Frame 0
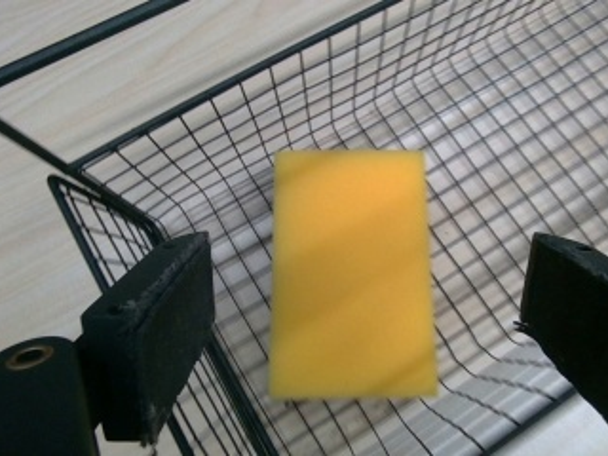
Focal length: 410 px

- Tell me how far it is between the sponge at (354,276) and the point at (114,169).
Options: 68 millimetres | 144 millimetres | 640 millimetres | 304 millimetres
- 144 millimetres
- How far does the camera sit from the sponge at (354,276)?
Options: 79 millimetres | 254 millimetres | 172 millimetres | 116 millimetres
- 172 millimetres
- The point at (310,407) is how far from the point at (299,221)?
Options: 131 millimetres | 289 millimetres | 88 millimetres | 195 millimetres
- 88 millimetres
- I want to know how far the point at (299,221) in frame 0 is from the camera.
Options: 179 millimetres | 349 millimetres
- 179 millimetres
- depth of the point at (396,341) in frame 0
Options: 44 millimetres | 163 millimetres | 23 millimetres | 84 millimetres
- 163 millimetres
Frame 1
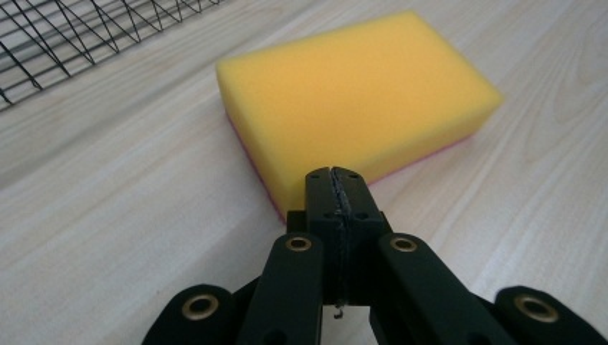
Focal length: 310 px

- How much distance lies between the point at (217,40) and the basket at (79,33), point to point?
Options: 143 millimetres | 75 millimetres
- 75 millimetres
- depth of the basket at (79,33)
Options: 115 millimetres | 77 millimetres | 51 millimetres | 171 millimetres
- 171 millimetres
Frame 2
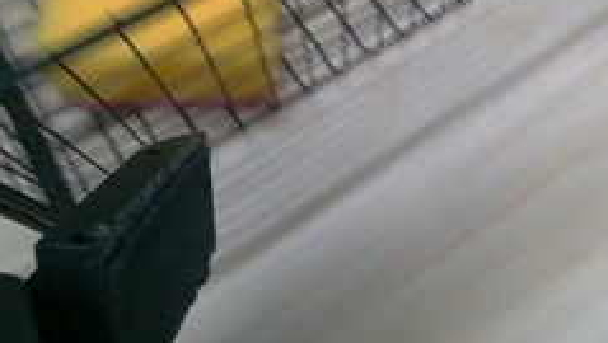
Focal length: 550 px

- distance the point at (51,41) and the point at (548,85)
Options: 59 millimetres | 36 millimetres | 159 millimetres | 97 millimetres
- 159 millimetres
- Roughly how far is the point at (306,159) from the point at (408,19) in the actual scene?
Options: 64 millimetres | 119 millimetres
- 64 millimetres
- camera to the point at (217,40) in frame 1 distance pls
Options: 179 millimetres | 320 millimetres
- 179 millimetres
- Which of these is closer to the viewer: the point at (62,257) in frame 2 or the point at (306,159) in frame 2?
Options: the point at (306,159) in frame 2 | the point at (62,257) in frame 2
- the point at (62,257) in frame 2
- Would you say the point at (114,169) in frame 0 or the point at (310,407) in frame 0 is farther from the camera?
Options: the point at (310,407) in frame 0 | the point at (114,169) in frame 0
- the point at (114,169) in frame 0
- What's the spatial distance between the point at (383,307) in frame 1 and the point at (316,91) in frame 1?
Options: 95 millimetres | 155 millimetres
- 95 millimetres
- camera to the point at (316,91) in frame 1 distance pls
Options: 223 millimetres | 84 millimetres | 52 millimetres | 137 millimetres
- 137 millimetres
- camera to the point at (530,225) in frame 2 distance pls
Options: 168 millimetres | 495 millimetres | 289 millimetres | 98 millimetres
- 168 millimetres
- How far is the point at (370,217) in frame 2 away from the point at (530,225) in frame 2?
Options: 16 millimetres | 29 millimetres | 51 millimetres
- 51 millimetres
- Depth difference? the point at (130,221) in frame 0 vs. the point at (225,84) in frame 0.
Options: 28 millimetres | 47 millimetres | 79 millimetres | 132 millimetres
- 47 millimetres
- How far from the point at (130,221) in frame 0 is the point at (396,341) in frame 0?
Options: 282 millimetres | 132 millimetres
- 132 millimetres
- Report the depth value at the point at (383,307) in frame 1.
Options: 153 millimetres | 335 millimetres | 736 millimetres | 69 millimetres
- 69 millimetres
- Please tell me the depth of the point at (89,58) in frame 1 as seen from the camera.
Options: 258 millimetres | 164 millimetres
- 164 millimetres
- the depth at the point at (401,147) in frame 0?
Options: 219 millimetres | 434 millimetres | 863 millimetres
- 219 millimetres
